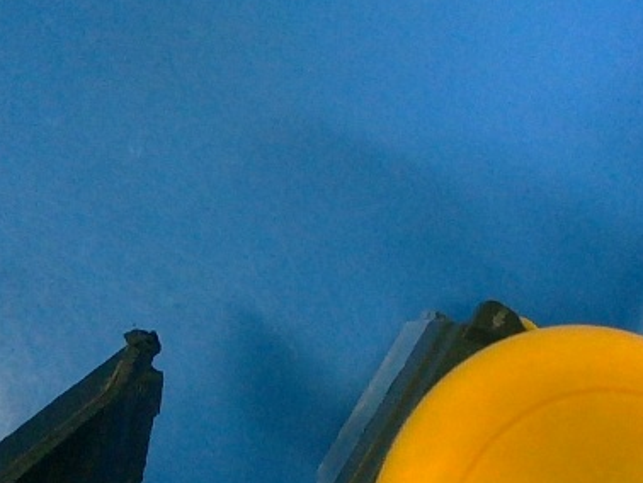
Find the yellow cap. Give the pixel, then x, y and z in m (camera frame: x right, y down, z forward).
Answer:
(586,470), at (0.025, 0.022, 0.063)

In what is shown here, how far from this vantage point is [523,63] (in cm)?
14.7

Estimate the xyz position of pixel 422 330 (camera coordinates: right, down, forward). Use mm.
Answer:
(20, 17, 132)

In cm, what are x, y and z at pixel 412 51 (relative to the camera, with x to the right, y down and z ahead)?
(2.0, -4.1, 14.5)

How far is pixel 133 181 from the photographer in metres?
0.135

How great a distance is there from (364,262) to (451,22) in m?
0.058

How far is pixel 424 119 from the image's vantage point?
14.2 cm

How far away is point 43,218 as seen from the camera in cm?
13.3

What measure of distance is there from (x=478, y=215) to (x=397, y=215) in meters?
0.017

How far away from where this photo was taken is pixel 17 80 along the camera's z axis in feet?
0.454

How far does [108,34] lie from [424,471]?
114mm

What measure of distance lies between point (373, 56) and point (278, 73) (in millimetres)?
21

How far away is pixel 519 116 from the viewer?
0.144 meters

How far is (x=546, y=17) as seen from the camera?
0.491 ft

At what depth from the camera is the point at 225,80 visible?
0.141 m
